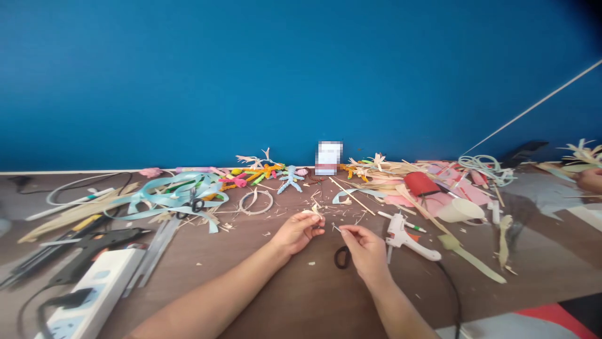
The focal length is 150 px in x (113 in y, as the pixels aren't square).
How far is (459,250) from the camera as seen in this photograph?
353 millimetres

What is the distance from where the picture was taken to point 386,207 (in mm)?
443

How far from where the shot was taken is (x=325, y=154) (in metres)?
0.508

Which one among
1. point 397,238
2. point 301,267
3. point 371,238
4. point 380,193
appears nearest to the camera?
point 371,238

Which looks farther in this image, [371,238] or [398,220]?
[398,220]

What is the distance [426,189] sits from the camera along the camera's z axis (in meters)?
0.444

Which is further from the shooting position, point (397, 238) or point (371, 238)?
point (397, 238)

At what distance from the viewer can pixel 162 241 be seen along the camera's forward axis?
31.7 centimetres

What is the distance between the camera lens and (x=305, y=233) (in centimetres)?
32.9

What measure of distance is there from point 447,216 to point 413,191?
11.9 centimetres

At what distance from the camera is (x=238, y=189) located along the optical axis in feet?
1.448

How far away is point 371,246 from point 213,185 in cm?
41.2

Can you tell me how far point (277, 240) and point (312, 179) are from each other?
258 millimetres

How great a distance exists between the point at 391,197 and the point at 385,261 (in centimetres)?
26.4

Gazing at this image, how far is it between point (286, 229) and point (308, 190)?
0.608ft

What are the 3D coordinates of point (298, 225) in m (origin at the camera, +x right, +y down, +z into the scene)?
(-0.019, 0.152, 0.301)

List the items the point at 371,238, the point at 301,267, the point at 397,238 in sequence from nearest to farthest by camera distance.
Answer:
1. the point at 371,238
2. the point at 301,267
3. the point at 397,238

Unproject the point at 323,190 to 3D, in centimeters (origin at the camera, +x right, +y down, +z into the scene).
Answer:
(4.6, 9.6, 47.2)

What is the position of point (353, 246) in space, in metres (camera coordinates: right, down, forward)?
(0.078, 0.184, 0.265)

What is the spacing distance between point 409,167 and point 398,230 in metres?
0.295

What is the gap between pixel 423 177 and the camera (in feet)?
1.498

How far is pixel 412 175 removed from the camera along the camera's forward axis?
0.475 metres
